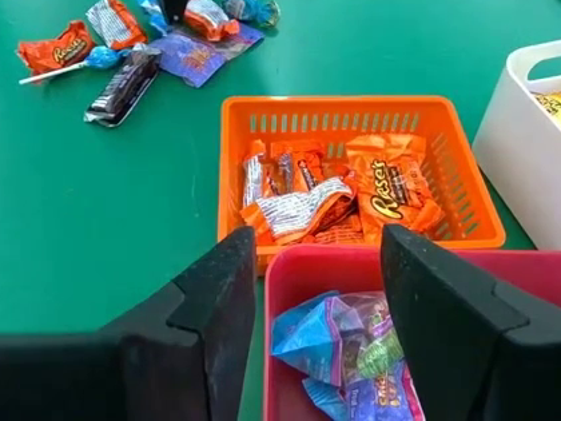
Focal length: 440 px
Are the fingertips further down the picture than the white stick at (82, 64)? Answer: yep
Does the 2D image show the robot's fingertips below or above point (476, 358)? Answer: above
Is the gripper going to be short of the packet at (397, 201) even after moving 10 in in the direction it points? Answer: nope
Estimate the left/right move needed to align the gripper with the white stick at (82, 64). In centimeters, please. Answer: 17.4 cm to the left
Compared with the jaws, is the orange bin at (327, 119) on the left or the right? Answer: right
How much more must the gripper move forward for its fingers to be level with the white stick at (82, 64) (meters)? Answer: 0.280 m
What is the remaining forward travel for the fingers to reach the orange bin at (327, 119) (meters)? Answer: 0.194 m
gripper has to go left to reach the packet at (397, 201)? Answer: nope
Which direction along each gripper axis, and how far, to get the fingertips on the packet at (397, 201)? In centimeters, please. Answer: 6.4 cm to the right; 5.0 cm down; 14.8 cm forward
